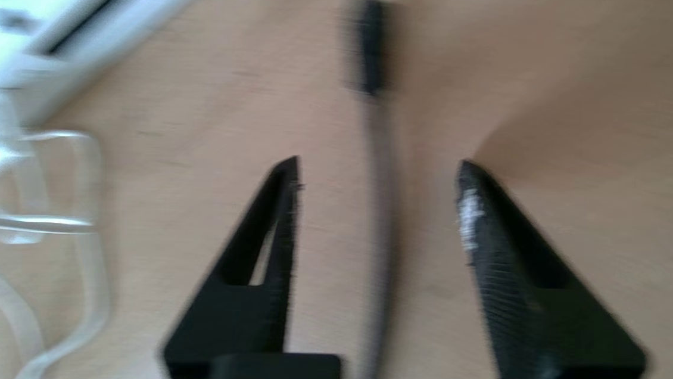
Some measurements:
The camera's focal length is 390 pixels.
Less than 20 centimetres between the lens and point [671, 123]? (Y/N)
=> Y
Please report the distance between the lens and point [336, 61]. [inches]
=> around 6.3 inches
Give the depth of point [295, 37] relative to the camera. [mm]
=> around 166 millimetres
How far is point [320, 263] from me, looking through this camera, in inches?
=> around 6.2 inches
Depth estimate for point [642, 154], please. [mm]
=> around 124 millimetres
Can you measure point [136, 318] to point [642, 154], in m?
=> around 0.219 metres
